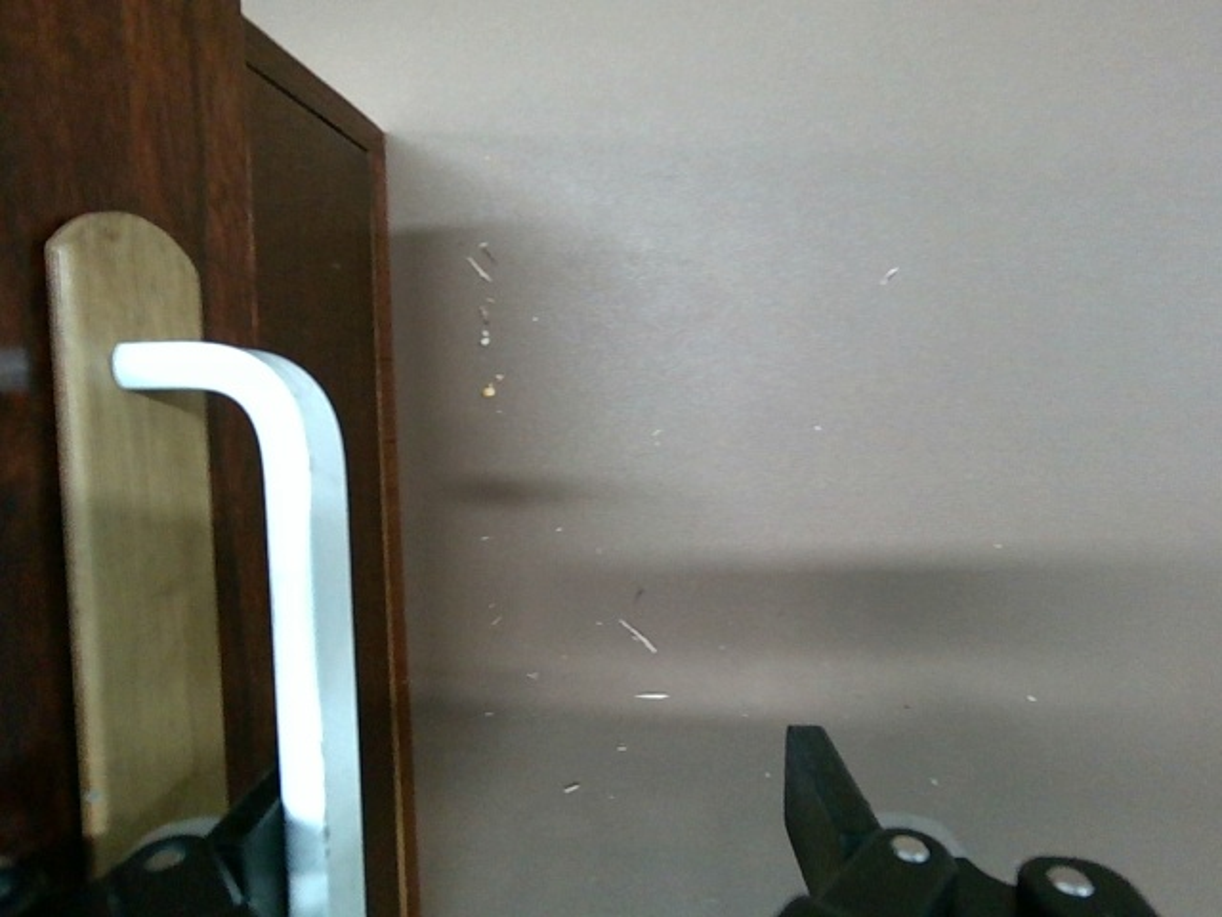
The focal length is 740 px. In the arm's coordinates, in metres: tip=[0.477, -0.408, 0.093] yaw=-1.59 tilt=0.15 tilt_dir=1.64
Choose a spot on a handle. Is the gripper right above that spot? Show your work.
Handle: at (304, 629)
Where the gripper would land: (631, 613)
Error right in the picture ≈ -0.029 m
Error up in the picture ≈ 0.042 m, ignoring height (the point only appears below the landing spot because of the viewpoint)
Picture right, in the arm's axes = (cos(yaw), sin(yaw)) = (cos(-1.59), sin(-1.59)) = (-0.019, -1.000)
Picture up, in the arm's axes = (-sin(yaw), cos(yaw)) = (1.000, -0.019)
Move = error right * picture right + error up * picture up = -0.029 * (-0.019, -1.000) + 0.042 * (1.000, -0.019) = (0.043, 0.028) m
New position = tip + move = (0.477, -0.408) + (0.043, 0.028) = (0.520, -0.380) m
Length of the move = sqrt(0.043^2 + 0.028^2) = 0.051 m
Lined up (within 0.02 m)? 0.051 >= 0.02, so no
